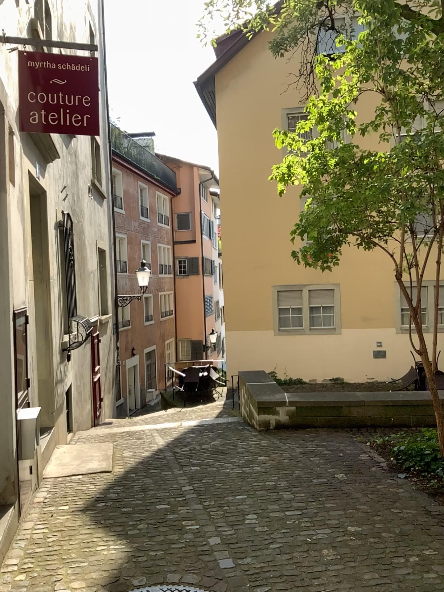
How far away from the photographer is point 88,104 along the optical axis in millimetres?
2920

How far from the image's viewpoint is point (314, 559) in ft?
9.51

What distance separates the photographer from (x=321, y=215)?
4.83 m

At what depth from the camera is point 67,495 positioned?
4.10 m

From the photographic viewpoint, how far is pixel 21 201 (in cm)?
357

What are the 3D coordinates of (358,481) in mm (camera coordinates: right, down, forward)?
(1188, 1637, 4344)

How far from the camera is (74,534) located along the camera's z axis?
3312 millimetres

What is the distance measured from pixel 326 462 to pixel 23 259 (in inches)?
133

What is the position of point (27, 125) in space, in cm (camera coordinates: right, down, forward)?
(-113, -98, 286)

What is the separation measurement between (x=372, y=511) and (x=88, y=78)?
3.52m

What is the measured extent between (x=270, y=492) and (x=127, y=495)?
3.87 feet

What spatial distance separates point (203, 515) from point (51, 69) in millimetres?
3135

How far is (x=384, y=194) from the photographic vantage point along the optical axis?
3.90 m

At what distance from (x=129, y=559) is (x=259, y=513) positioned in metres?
1.08

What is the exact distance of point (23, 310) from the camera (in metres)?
3.59

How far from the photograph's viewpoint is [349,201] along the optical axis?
14.3 feet

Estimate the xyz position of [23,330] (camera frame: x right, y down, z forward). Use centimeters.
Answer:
(-145, 26, 360)
